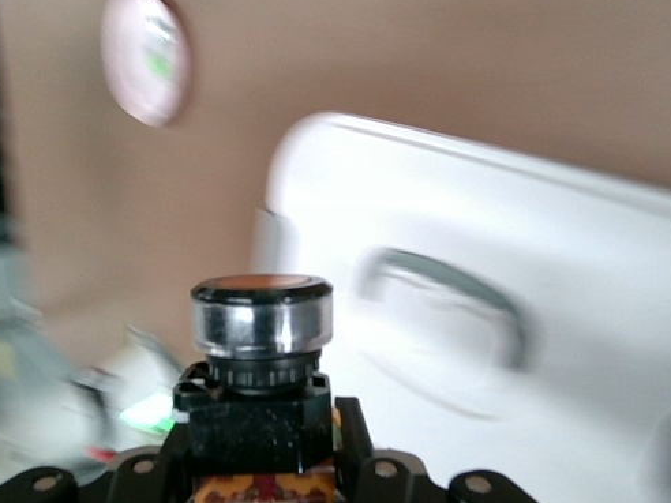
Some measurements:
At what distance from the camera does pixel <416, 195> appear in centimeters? 33.2 centimetres.
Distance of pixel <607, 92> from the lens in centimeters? Roughly 39.1 centimetres.
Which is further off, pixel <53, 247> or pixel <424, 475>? That's pixel <53, 247>.
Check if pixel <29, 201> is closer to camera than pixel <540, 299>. No
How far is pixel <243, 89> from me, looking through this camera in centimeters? It's roughly 64.0 centimetres from the lens.
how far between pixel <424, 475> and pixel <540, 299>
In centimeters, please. About 19.8 centimetres.
